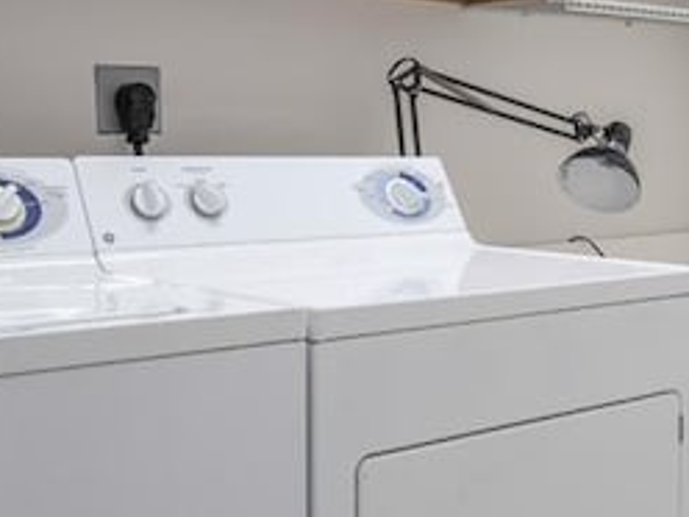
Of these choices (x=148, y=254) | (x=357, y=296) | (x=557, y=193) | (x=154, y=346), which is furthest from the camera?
(x=557, y=193)

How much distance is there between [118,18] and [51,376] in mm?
992

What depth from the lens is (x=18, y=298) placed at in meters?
1.31

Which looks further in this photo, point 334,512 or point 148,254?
point 148,254

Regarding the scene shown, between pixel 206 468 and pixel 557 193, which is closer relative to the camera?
pixel 206 468

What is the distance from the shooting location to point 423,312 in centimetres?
135

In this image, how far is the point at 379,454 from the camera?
132cm

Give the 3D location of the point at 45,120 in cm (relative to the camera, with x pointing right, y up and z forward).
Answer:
(-47, 22, 189)

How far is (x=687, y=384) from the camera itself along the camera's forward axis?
1.69 metres

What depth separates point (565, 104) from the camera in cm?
268

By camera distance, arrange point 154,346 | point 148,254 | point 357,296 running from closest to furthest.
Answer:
point 154,346 → point 357,296 → point 148,254

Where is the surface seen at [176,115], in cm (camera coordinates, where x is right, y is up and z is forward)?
(-28, 24, 204)

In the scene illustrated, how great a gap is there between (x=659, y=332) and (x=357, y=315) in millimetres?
528

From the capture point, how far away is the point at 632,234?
2.86 meters

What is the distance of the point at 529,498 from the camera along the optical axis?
4.85ft

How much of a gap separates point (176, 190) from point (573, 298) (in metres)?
0.59

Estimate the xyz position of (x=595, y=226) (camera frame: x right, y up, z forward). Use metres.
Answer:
(0.58, 0.07, 2.76)

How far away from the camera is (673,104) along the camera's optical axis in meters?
2.97

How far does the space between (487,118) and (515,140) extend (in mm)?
96

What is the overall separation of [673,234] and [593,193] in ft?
3.67

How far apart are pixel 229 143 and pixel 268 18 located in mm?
244

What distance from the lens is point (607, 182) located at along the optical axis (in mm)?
1912

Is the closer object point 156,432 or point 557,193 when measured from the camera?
point 156,432
